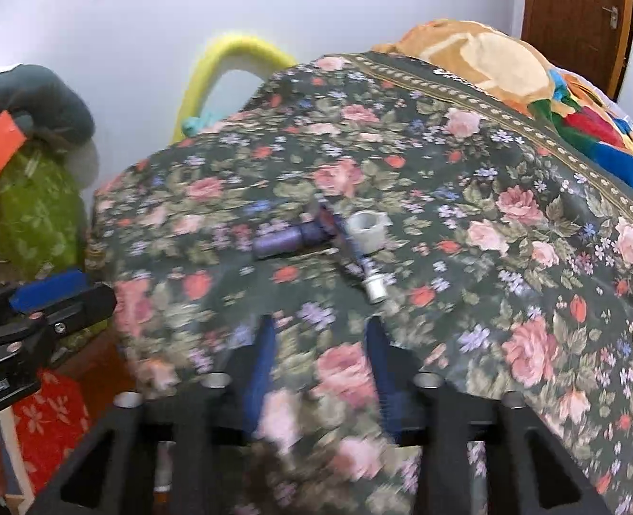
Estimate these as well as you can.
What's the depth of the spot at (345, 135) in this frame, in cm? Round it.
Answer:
About 38 centimeters
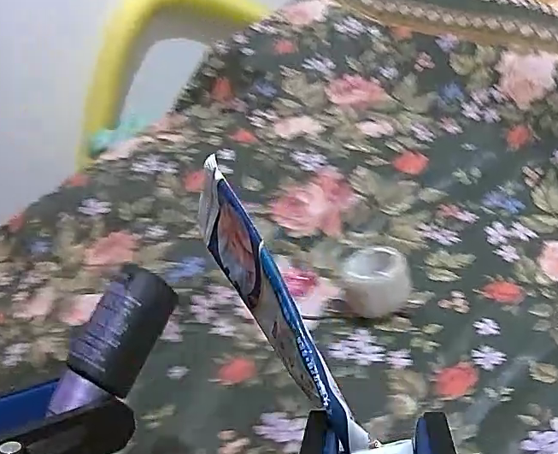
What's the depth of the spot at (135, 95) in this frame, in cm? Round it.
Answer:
About 110 centimeters
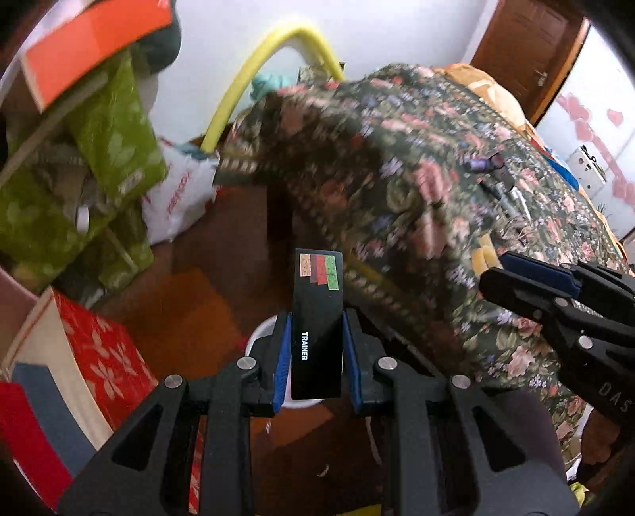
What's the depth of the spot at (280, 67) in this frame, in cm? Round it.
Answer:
About 82 centimeters
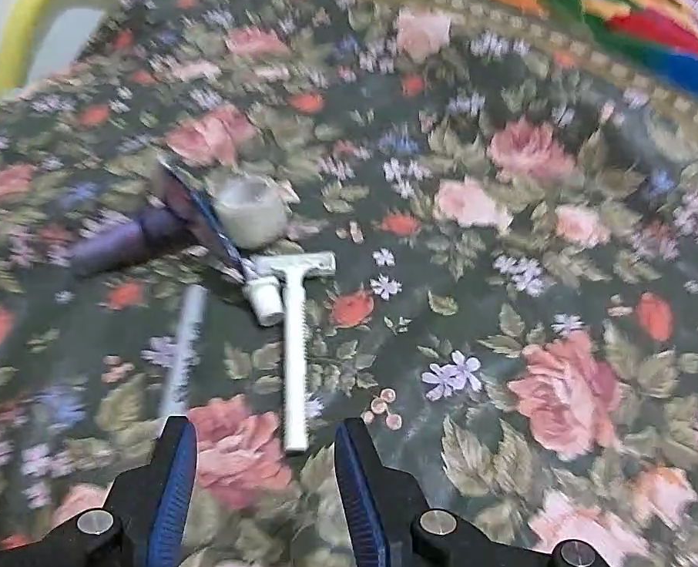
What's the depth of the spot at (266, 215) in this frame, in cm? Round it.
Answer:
About 25 centimeters
